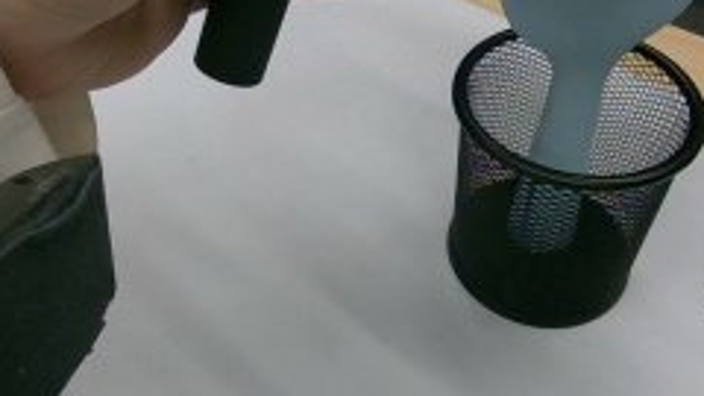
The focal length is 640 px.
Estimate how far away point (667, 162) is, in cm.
20.9
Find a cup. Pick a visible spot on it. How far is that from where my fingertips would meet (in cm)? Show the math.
Where the fingertips would meet: at (404, 174), depth: about 11.2 cm
Cup: at (547, 224), depth: about 22.8 cm
Ahead = object depth - fingertip depth = 22.8 - 11.2 = 11.6 cm
Right of the fingertips: about 6.0 cm
Down from the fingertips: about 2.5 cm
Straight-line distance = sqrt(ahead^2 + right^2 + down^2) = sqrt(11.6^2 + 6.0^2 + 2.5^2) = 13.3 cm
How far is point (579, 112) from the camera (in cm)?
24.1
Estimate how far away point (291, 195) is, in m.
0.33
